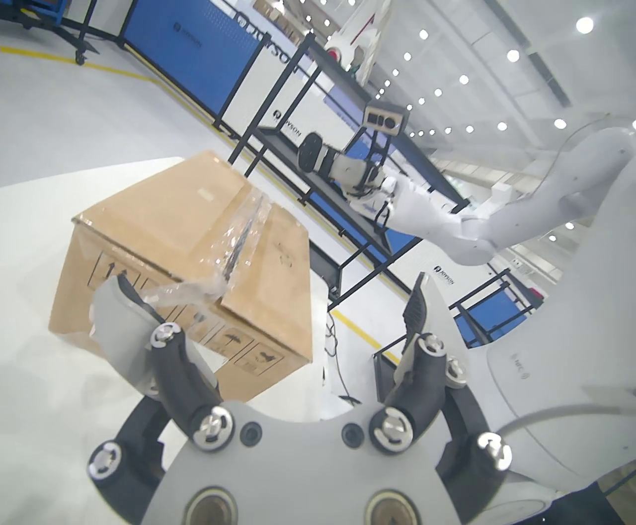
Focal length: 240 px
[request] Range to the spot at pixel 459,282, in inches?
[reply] 131.4 in
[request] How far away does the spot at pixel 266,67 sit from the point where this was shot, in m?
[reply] 2.543 m
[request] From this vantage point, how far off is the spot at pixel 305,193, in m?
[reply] 3.209 m
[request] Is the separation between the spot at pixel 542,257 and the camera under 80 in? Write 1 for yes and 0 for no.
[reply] 0
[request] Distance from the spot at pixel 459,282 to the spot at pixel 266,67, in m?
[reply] 3.686 m
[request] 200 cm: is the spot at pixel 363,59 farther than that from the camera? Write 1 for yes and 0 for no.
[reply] 1
